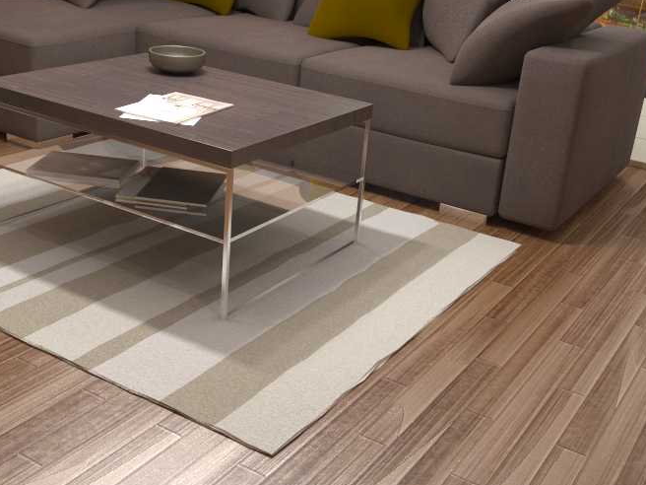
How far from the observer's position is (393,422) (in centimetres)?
231

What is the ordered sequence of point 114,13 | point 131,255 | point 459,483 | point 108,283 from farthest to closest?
point 114,13 > point 131,255 > point 108,283 > point 459,483

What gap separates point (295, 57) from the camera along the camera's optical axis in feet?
13.1

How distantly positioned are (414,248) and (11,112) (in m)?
2.06

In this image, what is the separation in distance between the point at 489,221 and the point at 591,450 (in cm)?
163

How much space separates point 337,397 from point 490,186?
5.13ft

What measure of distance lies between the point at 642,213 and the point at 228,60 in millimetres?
2068

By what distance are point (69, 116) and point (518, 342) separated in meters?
1.62

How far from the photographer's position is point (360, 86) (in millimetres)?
3813

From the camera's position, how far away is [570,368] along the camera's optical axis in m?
2.65

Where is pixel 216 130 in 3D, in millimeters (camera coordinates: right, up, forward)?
(-331, 346, 2700)

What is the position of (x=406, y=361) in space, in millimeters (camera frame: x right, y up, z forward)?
(248, -354, 2609)

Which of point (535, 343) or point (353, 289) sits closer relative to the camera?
point (535, 343)

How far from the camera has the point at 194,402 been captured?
2303mm

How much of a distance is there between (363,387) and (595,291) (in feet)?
3.85

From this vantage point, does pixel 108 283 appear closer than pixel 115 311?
No

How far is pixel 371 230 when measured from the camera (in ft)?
11.7

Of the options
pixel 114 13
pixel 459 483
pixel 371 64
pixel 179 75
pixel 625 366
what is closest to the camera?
pixel 459 483

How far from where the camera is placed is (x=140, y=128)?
2.68m

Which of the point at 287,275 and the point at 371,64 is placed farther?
the point at 371,64

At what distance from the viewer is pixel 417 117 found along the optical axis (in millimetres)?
3712

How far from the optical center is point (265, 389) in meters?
2.39

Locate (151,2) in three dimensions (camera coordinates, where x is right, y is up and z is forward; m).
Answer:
(-0.96, 1.34, 4.88)
